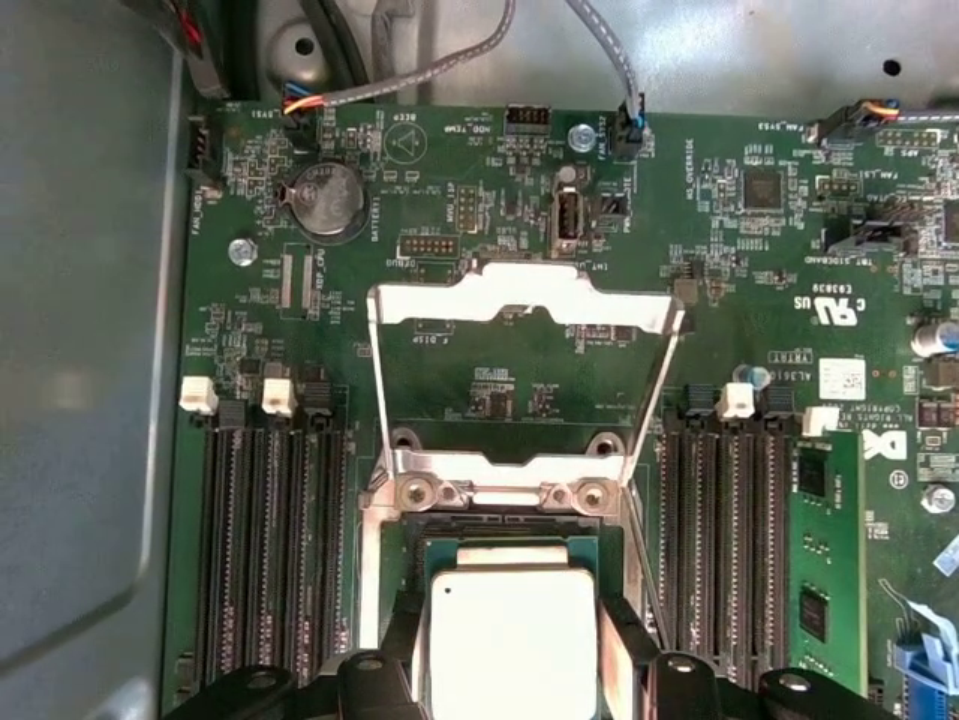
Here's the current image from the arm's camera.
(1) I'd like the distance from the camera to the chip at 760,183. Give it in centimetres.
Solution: About 16.8cm.
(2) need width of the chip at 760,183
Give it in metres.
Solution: About 0.011m.
